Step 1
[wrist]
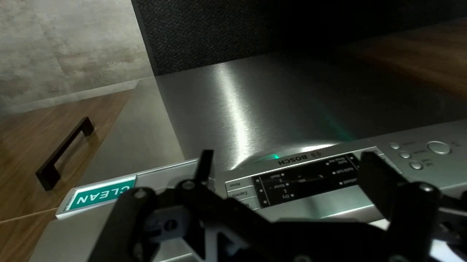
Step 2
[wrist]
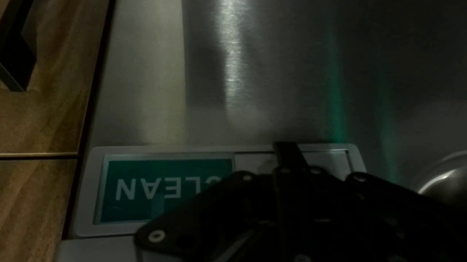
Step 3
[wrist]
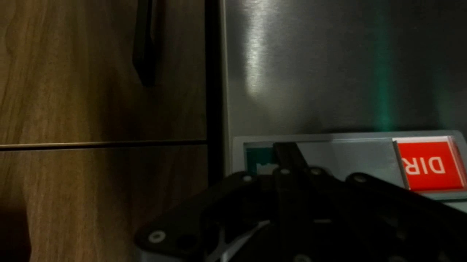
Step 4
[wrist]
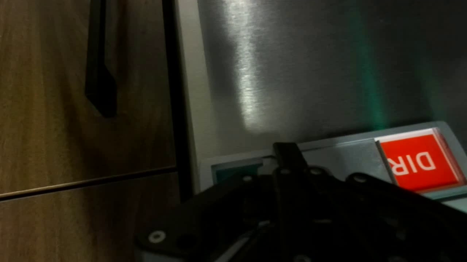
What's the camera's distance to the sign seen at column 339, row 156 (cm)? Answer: 18.1 cm
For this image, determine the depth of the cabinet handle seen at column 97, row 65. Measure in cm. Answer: 20.1 cm
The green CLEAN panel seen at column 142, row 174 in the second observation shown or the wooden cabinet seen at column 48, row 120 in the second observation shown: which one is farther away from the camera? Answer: the wooden cabinet
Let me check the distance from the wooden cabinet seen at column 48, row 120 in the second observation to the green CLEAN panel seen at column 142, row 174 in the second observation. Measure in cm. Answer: 9.4 cm
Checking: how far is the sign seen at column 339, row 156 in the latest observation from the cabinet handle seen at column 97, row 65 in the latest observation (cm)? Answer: 18.7 cm
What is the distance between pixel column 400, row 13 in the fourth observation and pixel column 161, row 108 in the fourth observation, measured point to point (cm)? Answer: 23.4 cm
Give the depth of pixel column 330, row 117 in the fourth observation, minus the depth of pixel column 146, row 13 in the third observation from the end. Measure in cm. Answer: -3.2 cm
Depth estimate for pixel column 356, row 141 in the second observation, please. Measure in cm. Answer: 20.3 cm
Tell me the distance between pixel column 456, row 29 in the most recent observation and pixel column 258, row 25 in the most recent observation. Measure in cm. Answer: 17.9 cm
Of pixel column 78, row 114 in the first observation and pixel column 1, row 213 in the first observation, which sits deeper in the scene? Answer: pixel column 78, row 114 in the first observation
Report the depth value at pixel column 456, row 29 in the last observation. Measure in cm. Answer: 24.2 cm
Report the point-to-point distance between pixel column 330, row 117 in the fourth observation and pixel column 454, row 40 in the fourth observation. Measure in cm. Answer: 14.7 cm
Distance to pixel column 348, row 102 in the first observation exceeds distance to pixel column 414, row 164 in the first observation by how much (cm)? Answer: 18.3 cm
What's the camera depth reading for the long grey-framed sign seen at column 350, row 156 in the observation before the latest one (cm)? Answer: 19.6 cm
